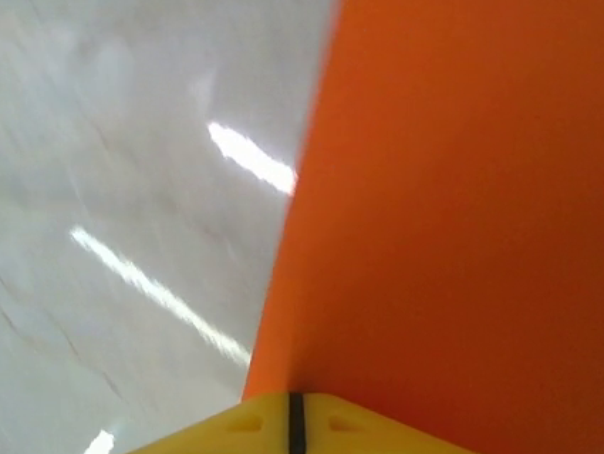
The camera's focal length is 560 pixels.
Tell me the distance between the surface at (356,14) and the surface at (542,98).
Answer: 0.023 m
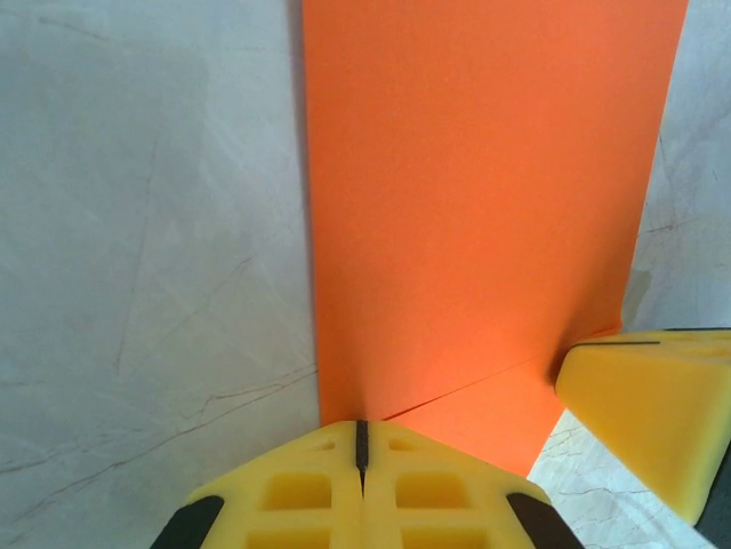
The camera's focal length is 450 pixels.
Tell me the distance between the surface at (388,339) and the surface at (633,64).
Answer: 0.086 m
